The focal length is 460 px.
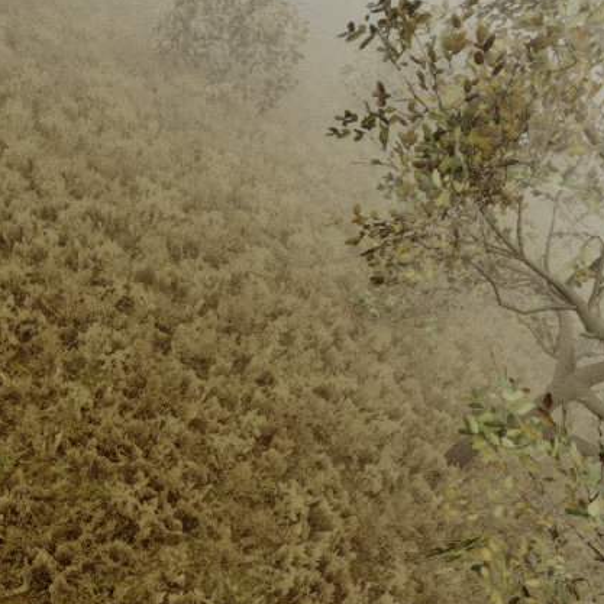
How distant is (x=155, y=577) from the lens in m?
4.42

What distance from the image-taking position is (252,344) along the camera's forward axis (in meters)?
6.98

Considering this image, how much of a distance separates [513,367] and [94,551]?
829 cm

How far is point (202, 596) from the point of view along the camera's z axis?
4.24m

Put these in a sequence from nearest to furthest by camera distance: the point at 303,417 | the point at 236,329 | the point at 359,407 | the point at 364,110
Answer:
the point at 303,417 < the point at 359,407 < the point at 236,329 < the point at 364,110

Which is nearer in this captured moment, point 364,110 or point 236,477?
point 236,477

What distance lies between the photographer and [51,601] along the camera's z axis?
3.73 meters

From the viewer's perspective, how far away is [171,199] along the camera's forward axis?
911cm

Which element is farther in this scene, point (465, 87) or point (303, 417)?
point (303, 417)

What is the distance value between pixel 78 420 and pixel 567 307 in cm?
538

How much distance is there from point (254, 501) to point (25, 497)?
2.55 meters

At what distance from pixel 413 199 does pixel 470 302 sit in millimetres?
4267

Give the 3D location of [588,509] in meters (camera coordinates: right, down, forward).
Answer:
(1.46, 1.06, 2.33)

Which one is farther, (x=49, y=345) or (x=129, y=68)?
(x=129, y=68)

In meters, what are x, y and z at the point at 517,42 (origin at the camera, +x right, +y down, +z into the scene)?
(2.06, -2.44, 4.98)

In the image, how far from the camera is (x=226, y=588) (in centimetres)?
462

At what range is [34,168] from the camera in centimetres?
802

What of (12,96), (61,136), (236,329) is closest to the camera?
(236,329)

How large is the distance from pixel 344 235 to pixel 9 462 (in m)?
7.75

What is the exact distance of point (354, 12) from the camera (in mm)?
30705

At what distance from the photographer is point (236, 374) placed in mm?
6830

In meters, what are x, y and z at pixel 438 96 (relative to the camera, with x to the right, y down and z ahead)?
(0.98, -1.46, 3.69)

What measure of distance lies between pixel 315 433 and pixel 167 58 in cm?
1071
